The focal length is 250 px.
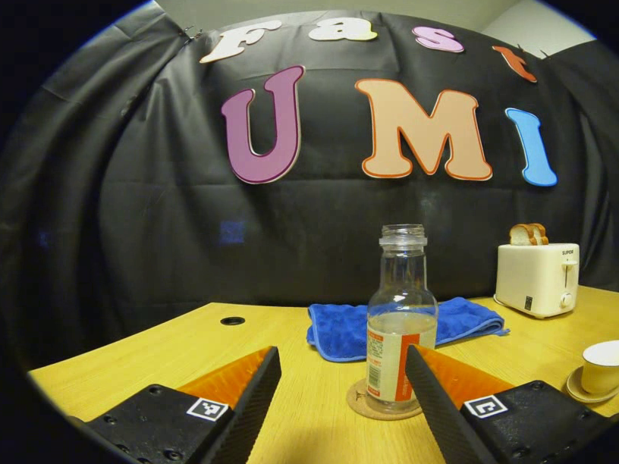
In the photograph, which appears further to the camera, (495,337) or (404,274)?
(495,337)

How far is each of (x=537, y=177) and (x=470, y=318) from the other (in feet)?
1.693

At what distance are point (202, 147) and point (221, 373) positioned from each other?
66.2 cm

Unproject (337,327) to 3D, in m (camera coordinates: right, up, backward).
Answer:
(0.038, -0.164, -0.337)

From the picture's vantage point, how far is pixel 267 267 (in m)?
0.577

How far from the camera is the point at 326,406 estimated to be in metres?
0.182

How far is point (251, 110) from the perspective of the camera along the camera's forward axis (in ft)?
1.897

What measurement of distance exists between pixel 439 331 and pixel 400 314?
0.217 metres

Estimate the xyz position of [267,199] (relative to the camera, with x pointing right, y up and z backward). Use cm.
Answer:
(-10.2, 8.7, -57.0)

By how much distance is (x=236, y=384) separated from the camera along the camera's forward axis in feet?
0.301

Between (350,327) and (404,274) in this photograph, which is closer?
(404,274)

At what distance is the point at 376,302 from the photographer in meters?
0.171

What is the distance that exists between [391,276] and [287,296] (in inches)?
17.27

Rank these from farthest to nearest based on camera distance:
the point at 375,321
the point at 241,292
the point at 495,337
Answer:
the point at 241,292 → the point at 495,337 → the point at 375,321

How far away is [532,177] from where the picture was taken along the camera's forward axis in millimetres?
435

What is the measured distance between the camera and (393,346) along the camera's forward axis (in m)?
0.152

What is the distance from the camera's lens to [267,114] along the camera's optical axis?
56.6cm

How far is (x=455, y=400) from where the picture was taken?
0.208 ft

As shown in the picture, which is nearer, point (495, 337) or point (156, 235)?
point (495, 337)

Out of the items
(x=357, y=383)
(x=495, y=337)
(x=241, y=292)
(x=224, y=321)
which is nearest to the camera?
(x=357, y=383)

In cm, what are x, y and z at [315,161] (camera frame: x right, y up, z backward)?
(1.0, 18.5, -54.4)

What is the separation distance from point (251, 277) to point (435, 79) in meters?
0.792

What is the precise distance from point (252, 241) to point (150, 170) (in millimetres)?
402
